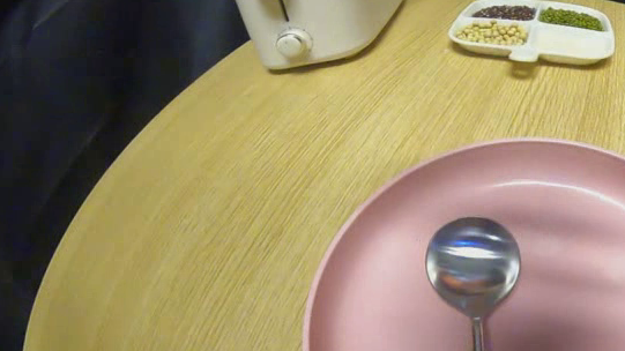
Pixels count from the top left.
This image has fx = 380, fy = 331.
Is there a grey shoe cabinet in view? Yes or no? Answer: No.
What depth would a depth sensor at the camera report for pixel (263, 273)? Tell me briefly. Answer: Roughly 221 millimetres.
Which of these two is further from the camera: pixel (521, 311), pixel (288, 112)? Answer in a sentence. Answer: Pixel (288, 112) is farther.
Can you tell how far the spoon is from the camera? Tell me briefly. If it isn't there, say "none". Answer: 154 millimetres or so.
